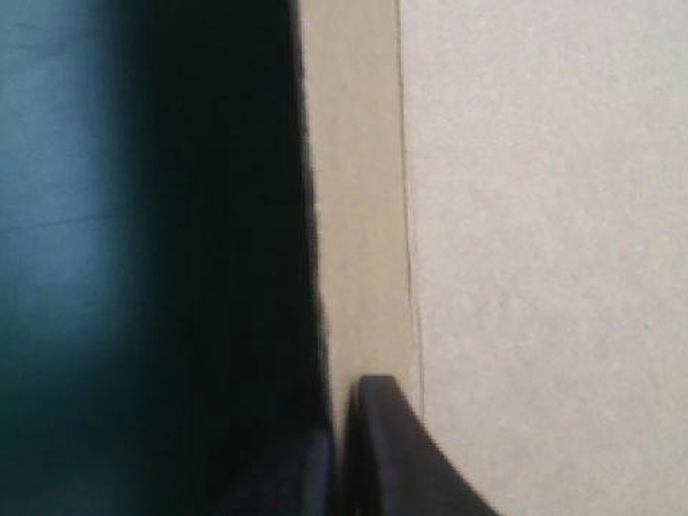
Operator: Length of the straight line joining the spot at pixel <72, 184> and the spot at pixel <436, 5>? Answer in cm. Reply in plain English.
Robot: I get 10.3 cm.
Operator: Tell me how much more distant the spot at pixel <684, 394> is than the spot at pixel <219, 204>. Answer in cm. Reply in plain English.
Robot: My estimate is 7.6 cm.
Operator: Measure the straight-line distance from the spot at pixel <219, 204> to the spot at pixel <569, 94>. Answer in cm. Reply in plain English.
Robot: It comes to 11.2 cm.
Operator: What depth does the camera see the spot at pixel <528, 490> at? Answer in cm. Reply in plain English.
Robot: Looks like 21.0 cm.
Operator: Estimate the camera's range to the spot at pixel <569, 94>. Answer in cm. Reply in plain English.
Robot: Its depth is about 21.2 cm.
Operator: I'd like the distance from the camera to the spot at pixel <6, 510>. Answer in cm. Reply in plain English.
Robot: Roughly 14.6 cm from the viewpoint.
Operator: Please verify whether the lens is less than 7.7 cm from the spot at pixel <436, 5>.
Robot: No.
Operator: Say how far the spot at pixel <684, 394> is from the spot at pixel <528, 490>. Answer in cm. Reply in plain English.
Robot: Straight line: 6.9 cm.
